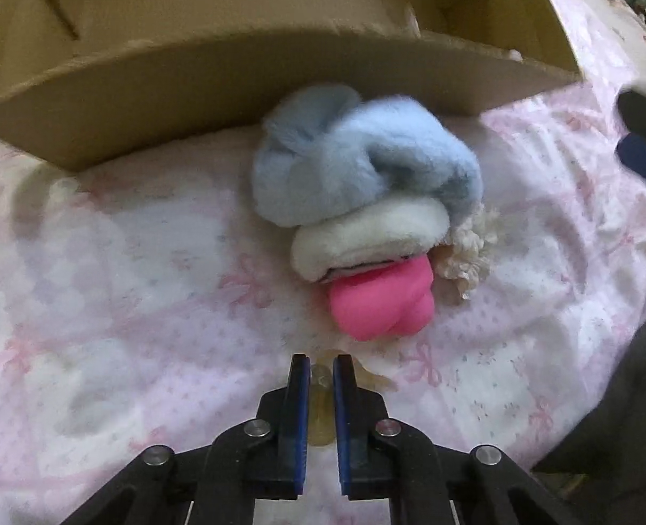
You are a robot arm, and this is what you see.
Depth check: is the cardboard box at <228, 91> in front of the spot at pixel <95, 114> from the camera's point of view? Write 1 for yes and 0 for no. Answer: 0
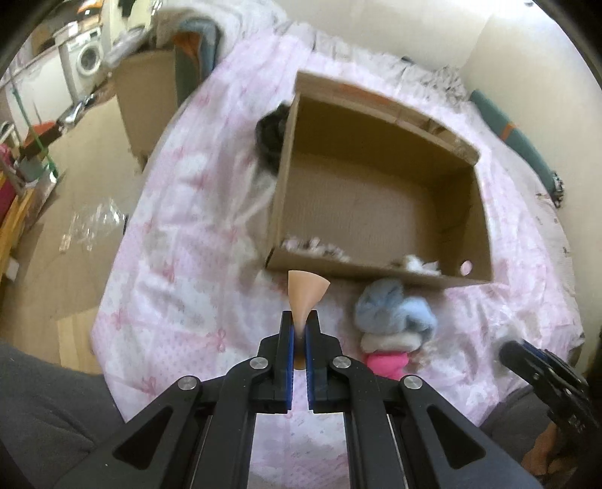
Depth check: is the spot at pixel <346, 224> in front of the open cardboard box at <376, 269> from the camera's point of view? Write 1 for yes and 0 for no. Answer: 0
